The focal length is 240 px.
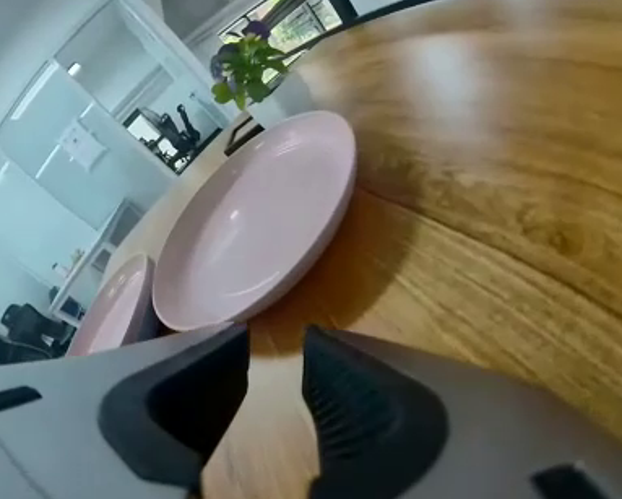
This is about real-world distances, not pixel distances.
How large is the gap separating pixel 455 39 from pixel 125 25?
3.792m

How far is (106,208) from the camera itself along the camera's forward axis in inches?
81.15

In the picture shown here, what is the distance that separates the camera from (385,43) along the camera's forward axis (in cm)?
32.9

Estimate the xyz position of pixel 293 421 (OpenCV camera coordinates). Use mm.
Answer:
(-7, 93, 122)

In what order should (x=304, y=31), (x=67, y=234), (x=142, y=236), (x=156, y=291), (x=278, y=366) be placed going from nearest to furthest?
(x=278, y=366) < (x=156, y=291) < (x=142, y=236) < (x=67, y=234) < (x=304, y=31)

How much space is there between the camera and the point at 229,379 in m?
0.093

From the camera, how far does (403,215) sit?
0.504 ft

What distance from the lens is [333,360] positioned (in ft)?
0.283

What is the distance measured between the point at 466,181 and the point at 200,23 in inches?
208.68

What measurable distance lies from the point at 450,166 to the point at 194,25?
5262 mm

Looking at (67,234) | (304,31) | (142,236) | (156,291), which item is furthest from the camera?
(304,31)

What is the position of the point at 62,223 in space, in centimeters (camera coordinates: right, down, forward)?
(-265.9, -16.2, 184.9)

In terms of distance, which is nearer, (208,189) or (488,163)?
(488,163)

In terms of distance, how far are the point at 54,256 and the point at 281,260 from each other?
10.943 feet

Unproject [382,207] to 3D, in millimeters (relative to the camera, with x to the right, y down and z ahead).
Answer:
(50, -28, 167)

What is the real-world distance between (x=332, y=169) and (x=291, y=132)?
0.096 m

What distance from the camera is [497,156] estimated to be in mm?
131

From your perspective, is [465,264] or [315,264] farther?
[315,264]

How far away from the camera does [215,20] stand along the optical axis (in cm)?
305.6

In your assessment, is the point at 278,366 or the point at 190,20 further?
the point at 190,20

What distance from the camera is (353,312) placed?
0.458 ft

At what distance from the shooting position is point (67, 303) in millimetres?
1882

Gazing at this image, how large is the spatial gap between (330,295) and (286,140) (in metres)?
0.200
